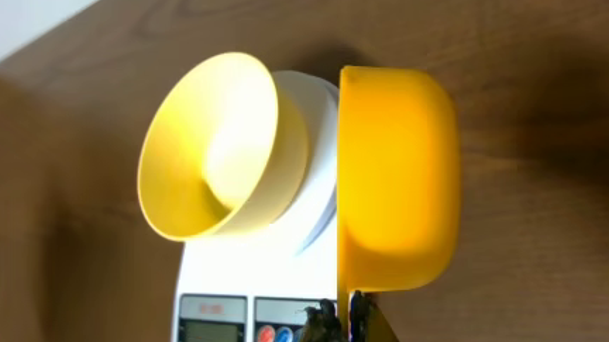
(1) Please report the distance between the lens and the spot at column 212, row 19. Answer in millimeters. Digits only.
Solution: 483
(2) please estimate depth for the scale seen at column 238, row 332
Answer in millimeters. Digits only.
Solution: 297
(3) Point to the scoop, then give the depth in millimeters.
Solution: column 401, row 178, 97 millimetres
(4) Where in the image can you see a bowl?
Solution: column 217, row 142
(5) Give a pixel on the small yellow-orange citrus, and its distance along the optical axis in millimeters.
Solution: Not in the image.
